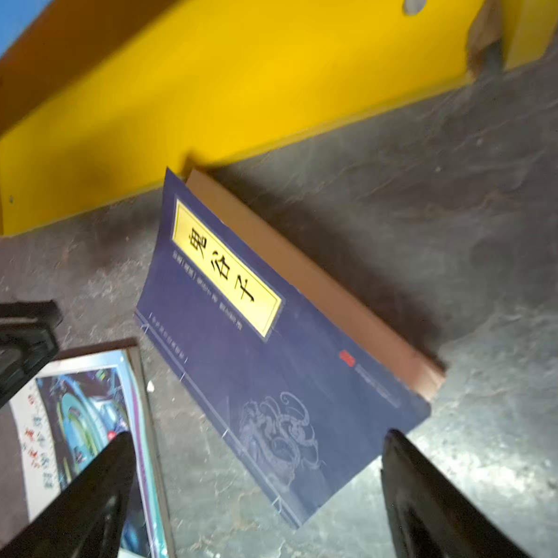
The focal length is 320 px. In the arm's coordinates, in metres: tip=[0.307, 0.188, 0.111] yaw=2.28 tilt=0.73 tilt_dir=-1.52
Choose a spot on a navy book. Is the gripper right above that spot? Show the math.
Navy book: at (272, 350)
Spot straight below the gripper: (337, 376)
Error right in the picture ≈ -0.038 m
Error up in the picture ≈ 0.006 m
Picture right, in the arm's axes = (cos(yaw), sin(yaw)) = (cos(2.28), sin(2.28)) = (-0.651, 0.759)
Picture up, in the arm's axes = (-sin(yaw), cos(yaw)) = (-0.759, -0.651)
Move = error right × picture right + error up × picture up = -0.038 × (-0.651, 0.759) + 0.006 × (-0.759, -0.651) = (0.020, -0.033) m
Target = tip + move = (0.307, 0.188) + (0.020, -0.033) = (0.327, 0.155) m
Length of the move = √(0.020² + (-0.033)²) = 0.039 m
Lined up (within 0.02 m)? 0.039 ≥ 0.02, so no
